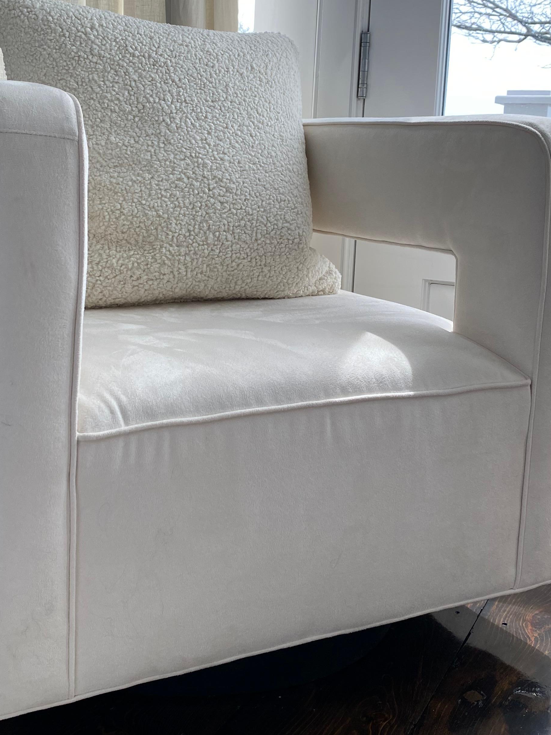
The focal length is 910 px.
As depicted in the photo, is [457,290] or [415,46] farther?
[415,46]

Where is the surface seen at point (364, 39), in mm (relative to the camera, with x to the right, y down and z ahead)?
(184, -673, 1824)

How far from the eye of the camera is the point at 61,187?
2.55ft

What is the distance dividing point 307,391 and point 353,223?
50 centimetres

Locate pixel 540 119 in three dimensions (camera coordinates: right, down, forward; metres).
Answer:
(0.32, -0.30, 1.09)

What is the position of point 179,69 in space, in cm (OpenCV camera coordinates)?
(-13, -42, 123)

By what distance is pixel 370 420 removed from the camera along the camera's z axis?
0.99 metres

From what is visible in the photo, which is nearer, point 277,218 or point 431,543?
point 431,543

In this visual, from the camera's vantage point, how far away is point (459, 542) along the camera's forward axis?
109 centimetres

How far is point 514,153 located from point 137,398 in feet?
1.81

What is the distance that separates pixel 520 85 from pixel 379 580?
1085 mm

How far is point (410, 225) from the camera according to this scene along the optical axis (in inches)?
49.8

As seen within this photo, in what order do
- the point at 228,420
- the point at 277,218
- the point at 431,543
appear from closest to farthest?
the point at 228,420 → the point at 431,543 → the point at 277,218

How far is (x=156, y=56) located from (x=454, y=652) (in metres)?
0.88

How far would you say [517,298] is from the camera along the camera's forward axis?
1094 millimetres

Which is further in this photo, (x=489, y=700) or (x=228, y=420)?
(x=489, y=700)

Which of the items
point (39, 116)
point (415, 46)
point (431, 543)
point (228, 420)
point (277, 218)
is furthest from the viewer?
point (415, 46)

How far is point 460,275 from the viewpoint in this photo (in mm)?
1170

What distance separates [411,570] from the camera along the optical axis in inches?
41.9

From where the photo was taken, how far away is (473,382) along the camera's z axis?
1.06 m

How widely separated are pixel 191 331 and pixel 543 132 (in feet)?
1.55

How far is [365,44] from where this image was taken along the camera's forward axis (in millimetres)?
1826

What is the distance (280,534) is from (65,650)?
0.78 feet
